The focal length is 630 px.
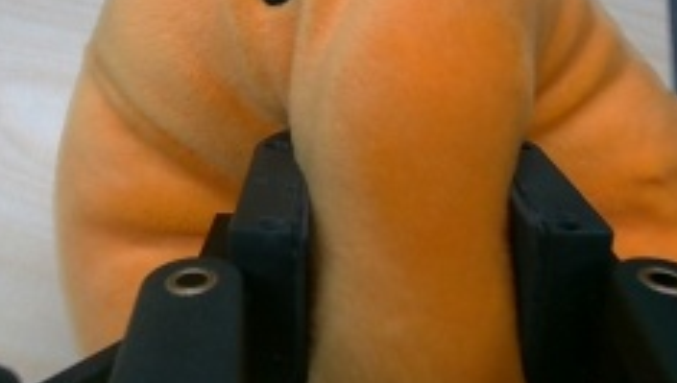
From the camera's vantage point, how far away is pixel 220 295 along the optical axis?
6.9 cm

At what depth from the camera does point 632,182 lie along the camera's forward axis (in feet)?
0.371

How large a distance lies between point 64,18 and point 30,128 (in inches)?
1.91

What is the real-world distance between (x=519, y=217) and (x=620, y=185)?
0.145 ft

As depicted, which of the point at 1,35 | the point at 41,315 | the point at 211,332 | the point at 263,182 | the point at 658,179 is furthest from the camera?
the point at 1,35

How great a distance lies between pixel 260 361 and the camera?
7.9cm

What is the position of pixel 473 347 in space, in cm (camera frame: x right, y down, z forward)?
(1.6, 1.9, 7.8)

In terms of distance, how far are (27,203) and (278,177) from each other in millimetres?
123

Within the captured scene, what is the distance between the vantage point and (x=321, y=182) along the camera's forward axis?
80mm

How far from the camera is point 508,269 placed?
0.268 ft

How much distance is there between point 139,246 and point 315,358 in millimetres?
41

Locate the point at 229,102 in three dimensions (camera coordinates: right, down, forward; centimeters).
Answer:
(-1.7, -1.4, 9.7)

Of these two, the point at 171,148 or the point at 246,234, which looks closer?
the point at 246,234

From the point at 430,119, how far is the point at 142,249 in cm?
5.6

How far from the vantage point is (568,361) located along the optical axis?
3.13 inches

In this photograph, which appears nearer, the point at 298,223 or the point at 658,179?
the point at 298,223

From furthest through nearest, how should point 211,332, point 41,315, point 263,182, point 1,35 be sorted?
1. point 1,35
2. point 41,315
3. point 263,182
4. point 211,332

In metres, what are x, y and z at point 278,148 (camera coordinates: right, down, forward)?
(-0.009, -0.007, 0.094)

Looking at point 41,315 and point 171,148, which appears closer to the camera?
point 171,148

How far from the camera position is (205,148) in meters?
0.101

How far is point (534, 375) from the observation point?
81 millimetres

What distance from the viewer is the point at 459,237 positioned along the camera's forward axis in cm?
7.8
